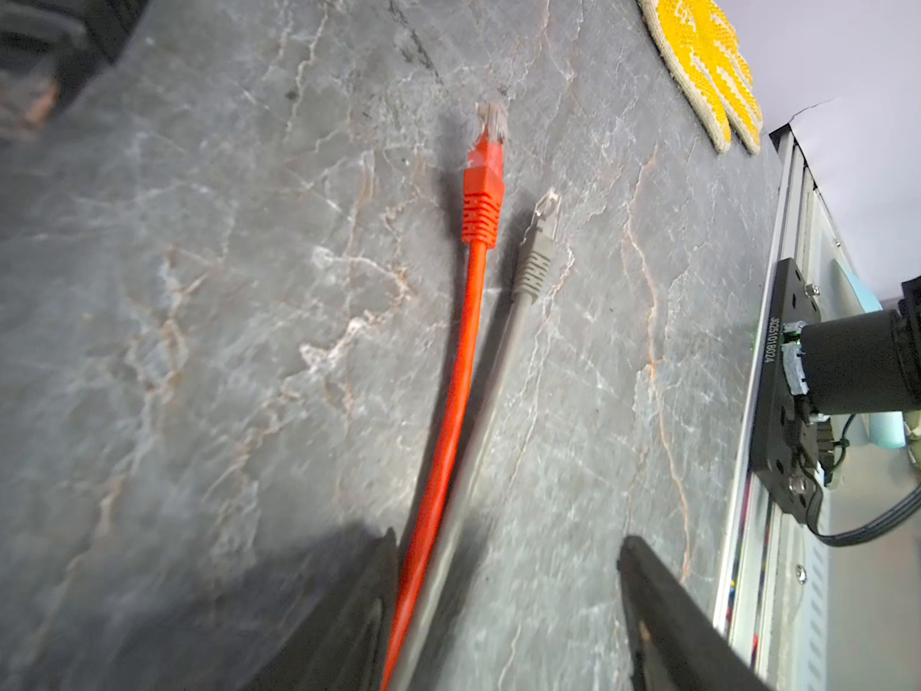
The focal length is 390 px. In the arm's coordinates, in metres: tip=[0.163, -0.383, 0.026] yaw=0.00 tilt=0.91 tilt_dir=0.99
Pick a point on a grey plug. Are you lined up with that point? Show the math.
Grey plug: pixel (538, 251)
Spot straight below the gripper: (454, 550)
Gap right in the image ~ 0.030 m
Gap up in the image ~ 0.091 m
Image right, in the arm's axes = (cos(yaw), sin(yaw)) = (cos(0.00), sin(0.00)) = (1.000, 0.000)
Image up, in the arm's axes = (-sin(yaw), cos(yaw)) = (0.000, 1.000)
Move = gap right * image right + gap up * image up = 0.030 * (1.000, 0.000) + 0.091 * (0.000, 1.000) = (0.030, 0.091) m
Goal = tip + move = (0.163, -0.383) + (0.030, 0.091) = (0.193, -0.292) m
Distance to move = sqrt(0.030**2 + 0.091**2) = 0.096 m
Lined up (within 0.02 m)? 0.096 >= 0.02, so no
